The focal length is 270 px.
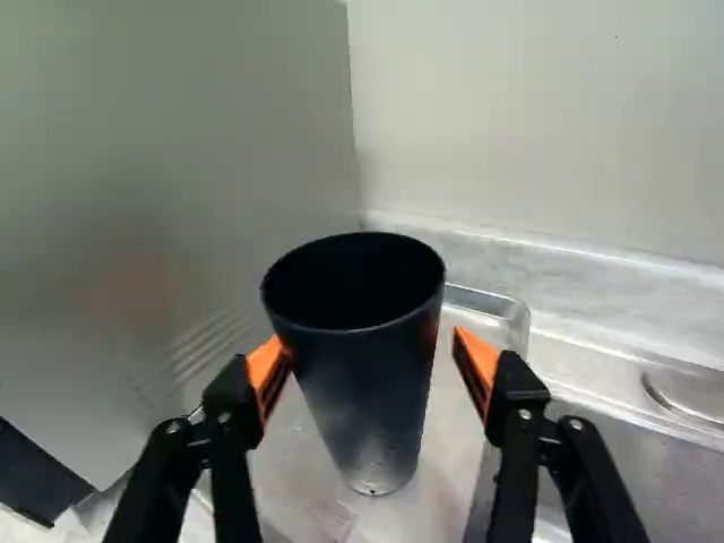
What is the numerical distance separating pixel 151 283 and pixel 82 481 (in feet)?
0.43

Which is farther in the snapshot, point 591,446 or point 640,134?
point 640,134

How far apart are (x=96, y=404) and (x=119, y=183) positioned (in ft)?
0.43

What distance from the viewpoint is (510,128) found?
0.986 ft

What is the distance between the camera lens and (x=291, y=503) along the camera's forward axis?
0.19m

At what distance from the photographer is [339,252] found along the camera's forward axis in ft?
0.54

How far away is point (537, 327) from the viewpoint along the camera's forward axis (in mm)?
337

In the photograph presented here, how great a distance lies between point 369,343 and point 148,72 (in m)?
0.19

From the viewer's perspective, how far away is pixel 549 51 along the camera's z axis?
25.6 cm

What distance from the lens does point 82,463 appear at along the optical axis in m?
0.16

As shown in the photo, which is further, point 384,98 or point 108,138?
point 384,98

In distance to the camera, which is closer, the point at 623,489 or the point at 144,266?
the point at 623,489

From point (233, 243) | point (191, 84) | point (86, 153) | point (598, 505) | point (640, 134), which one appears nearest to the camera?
point (598, 505)

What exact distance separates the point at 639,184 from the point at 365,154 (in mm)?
322

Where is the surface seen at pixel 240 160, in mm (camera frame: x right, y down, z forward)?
(-99, -91, 202)

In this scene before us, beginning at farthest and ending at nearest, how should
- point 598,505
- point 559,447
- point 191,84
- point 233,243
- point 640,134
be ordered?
point 640,134 > point 233,243 > point 191,84 > point 559,447 > point 598,505

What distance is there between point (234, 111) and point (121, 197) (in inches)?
3.71

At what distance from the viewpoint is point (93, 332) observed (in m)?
0.15

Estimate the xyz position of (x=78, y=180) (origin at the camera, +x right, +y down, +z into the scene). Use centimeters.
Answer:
(-14.6, -5.0, 13.0)

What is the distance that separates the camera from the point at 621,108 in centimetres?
25.1

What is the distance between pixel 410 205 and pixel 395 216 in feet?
0.09

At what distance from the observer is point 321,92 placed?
0.26 metres

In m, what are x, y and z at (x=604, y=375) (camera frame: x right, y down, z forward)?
(0.239, 0.096, 0.275)
